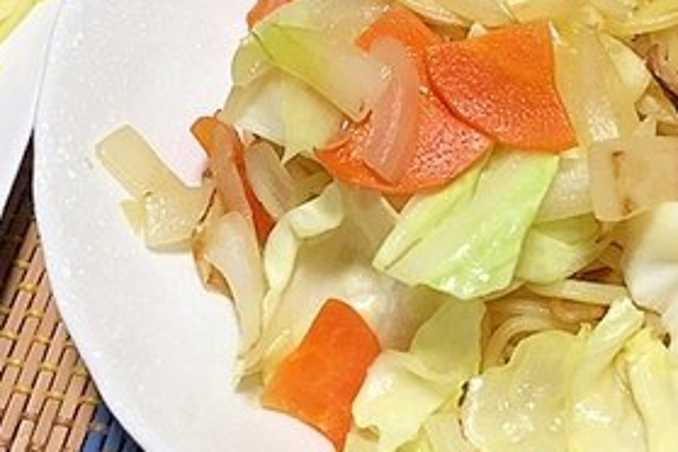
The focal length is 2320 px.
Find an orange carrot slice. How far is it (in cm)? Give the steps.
Location: (431, 127)
Edge pixels: (407, 193), (409, 10)
Size in the image = sqrt((409 - 407)^2 + (193 - 10)^2) = 183 px
True size ≈ 3.8 cm
Distance from the camera = focal length * true size / size in the image = 2320 * 3.8 / 183 = 48.2 cm
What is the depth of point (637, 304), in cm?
48.8
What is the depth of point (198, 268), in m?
0.523
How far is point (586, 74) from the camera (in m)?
0.492
